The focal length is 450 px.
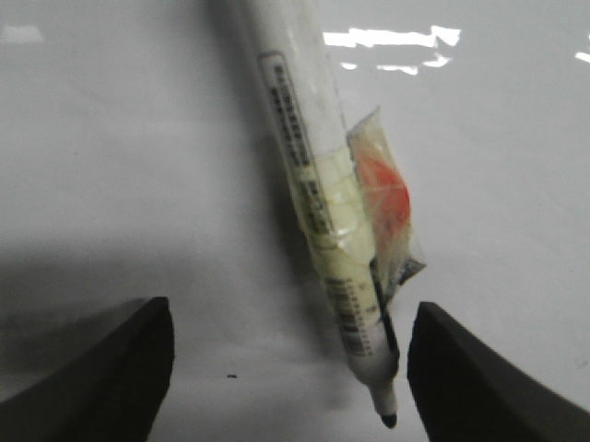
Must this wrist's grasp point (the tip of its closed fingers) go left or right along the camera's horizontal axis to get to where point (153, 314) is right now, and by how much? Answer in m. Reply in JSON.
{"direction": "left", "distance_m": 0.031}

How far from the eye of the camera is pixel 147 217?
12.3 centimetres

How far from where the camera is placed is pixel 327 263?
0.345 feet

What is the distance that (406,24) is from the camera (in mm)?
108

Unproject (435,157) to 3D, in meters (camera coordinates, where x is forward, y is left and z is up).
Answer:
(0.122, -0.038, 0.012)

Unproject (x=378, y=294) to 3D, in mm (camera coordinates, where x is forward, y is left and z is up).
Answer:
(109, -20, -22)

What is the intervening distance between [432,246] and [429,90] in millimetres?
45

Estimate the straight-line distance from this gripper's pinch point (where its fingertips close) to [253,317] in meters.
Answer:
0.026

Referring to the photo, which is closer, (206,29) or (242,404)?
(206,29)

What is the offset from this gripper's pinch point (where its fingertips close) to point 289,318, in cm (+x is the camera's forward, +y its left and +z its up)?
(2.3, 0.2, -0.2)

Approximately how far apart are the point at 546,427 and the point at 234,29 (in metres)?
0.098

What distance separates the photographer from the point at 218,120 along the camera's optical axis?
115mm

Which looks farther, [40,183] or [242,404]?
[242,404]

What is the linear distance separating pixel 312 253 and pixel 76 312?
7.4 centimetres

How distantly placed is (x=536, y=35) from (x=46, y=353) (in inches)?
6.30

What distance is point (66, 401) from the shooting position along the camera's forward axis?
0.229ft

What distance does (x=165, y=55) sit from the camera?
108 millimetres

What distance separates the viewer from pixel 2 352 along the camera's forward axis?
0.135 m

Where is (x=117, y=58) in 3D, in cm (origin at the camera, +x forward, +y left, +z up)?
(10.7, 4.2, 3.4)

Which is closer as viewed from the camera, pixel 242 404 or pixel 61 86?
pixel 61 86

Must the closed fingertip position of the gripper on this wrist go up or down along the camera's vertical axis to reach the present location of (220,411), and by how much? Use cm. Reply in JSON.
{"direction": "down", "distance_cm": 3.6}

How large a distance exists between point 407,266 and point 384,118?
39 mm

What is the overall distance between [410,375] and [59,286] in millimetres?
98

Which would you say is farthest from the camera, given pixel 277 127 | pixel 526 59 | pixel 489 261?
pixel 489 261

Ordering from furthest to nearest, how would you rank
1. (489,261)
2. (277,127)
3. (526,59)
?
(489,261)
(526,59)
(277,127)

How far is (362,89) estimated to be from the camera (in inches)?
4.45

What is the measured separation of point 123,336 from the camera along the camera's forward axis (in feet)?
0.298
